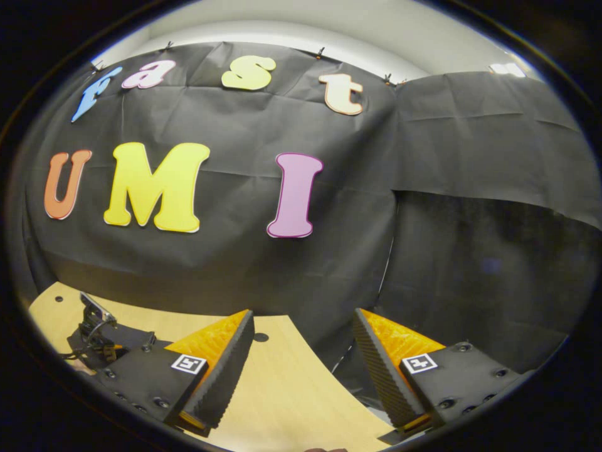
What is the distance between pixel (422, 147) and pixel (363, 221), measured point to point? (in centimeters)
The distance is about 41.8 centimetres.
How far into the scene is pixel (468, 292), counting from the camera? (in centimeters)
Approximately 47.8 centimetres.
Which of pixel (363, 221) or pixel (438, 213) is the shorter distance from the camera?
Pixel (438, 213) is nearer.
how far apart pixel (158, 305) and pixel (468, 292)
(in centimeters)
It's about 108.9 centimetres.
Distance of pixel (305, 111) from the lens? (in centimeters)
Roughly 62.3 centimetres.
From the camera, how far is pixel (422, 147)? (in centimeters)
The depth is 61.9 centimetres.
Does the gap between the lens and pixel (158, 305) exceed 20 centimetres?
yes
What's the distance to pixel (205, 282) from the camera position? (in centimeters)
About 60.1 centimetres from the camera.
